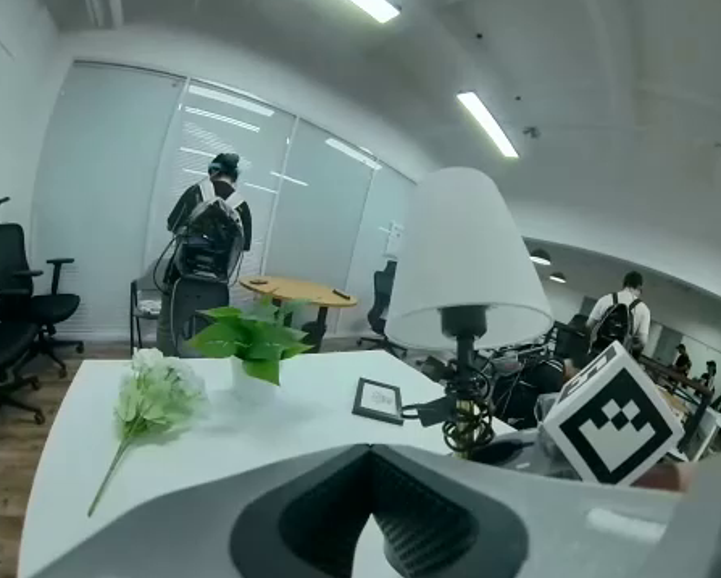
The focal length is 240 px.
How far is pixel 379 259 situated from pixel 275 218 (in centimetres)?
142.5

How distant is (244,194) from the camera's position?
2041 mm

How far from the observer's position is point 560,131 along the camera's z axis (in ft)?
7.957

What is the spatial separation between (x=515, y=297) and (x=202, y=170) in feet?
7.868

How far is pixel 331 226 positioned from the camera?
8.648 ft

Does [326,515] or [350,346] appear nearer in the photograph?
[326,515]

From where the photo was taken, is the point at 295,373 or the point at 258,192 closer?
the point at 295,373

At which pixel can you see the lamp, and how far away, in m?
(463, 262), 0.177 m

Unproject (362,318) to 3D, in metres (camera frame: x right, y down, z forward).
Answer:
(0.021, 0.397, 3.219)

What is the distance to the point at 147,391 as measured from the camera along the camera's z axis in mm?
266

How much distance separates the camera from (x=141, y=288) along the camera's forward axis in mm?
1507

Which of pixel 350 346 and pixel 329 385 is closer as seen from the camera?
pixel 329 385

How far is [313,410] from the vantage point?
42.9 centimetres

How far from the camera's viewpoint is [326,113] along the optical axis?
226.2 cm

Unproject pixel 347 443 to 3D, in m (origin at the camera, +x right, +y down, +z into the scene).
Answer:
(-0.023, 0.260, 0.360)

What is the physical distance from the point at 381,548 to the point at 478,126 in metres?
3.869

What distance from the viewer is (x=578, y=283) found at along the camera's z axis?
10.550 ft

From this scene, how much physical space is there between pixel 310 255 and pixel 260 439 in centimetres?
235.8
